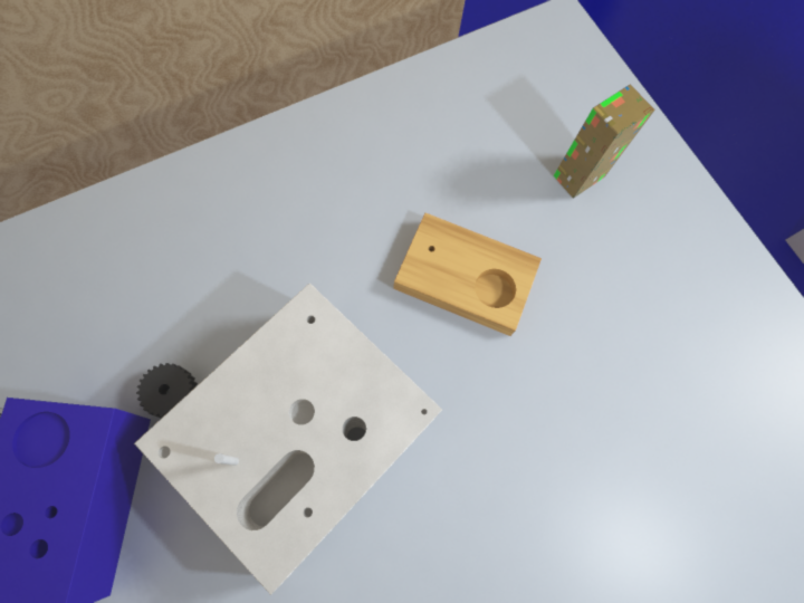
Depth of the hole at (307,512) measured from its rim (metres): 0.008
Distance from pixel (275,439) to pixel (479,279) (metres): 0.237
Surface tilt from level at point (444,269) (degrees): 0
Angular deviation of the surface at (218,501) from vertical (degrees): 90
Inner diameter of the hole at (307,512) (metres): 0.007
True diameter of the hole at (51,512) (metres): 0.008
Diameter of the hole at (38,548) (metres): 0.012
